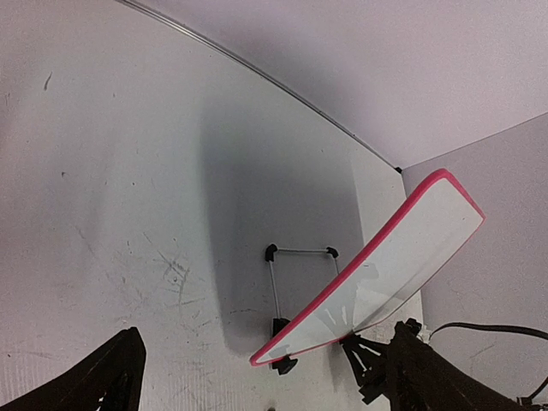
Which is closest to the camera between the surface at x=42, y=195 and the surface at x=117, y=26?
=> the surface at x=42, y=195
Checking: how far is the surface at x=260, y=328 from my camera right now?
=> ~34.5 centimetres
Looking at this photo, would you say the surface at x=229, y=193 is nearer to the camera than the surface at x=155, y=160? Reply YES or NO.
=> NO
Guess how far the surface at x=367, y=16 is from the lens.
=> ~42.1 centimetres
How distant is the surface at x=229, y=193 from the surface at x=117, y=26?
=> ~29.0 centimetres
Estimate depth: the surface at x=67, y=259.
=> ~22.1 centimetres
